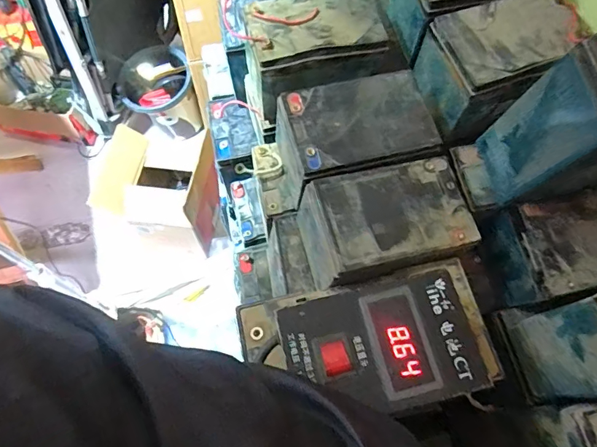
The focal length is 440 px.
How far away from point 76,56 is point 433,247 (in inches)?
46.58

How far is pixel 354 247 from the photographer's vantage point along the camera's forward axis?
40.0 centimetres

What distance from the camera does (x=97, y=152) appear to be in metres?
1.65

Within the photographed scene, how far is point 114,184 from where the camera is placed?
140.9 centimetres

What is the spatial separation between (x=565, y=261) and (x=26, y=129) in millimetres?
1742

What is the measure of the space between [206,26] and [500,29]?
97.6 centimetres

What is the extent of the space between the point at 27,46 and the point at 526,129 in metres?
1.78

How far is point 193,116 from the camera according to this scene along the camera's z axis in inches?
62.50

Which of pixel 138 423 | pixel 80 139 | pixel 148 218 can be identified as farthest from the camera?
pixel 80 139

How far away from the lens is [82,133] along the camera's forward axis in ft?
5.25

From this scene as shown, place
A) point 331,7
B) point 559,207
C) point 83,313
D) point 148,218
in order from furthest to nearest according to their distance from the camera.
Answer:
point 148,218 → point 331,7 → point 559,207 → point 83,313

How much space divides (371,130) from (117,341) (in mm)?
326

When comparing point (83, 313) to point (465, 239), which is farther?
point (465, 239)

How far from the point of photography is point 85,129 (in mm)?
1585

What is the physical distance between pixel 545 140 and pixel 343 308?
22.0 cm

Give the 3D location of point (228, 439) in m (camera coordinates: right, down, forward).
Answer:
(-0.031, 0.095, 0.192)

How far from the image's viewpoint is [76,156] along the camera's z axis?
5.386 feet

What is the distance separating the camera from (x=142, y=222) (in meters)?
1.26

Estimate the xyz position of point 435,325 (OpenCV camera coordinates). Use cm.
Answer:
(10.5, 7.8, 33.5)

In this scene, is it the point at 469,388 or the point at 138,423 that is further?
the point at 469,388

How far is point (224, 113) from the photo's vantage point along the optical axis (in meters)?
0.69

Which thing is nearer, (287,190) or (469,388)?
(469,388)

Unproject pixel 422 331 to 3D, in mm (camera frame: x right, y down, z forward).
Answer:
(94, 83, 332)
